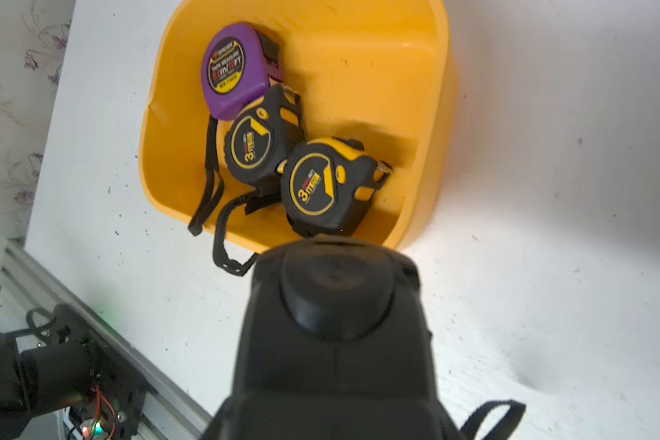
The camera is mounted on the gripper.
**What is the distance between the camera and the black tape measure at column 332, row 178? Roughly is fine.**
25 cm or so.

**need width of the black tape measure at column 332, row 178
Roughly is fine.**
About 6 cm, judging by the image.

